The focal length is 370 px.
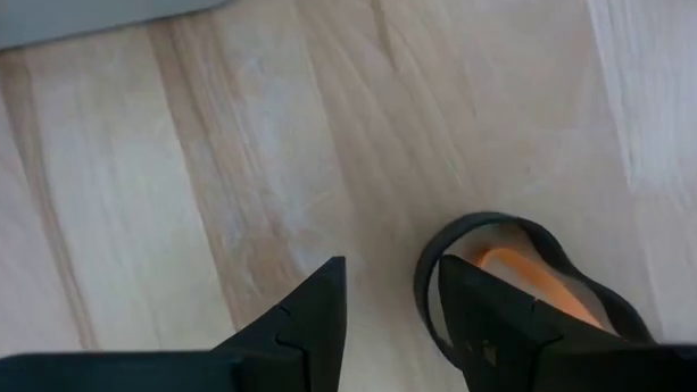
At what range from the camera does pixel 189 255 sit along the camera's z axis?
11.5 cm

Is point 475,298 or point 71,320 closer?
point 475,298

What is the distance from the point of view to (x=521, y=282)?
0.119 metres

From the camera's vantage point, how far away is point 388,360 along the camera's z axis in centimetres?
11.8

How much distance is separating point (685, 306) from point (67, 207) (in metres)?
0.205

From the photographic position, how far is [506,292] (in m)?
0.078

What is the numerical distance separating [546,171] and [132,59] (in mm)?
135

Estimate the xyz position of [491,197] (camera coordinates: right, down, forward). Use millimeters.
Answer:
(47, 0, 119)

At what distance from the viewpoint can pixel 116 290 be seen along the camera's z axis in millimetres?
114

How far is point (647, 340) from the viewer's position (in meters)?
0.120

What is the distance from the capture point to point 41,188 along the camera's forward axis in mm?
113

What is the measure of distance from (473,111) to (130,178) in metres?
0.109

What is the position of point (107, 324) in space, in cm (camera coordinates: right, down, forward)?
(-7.5, 4.0, 11.4)

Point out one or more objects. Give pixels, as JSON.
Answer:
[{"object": "orange rubber band", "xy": [524, 277]}]

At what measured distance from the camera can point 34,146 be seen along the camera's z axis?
0.112 m

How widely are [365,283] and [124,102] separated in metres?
0.093

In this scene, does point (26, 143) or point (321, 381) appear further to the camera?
point (26, 143)
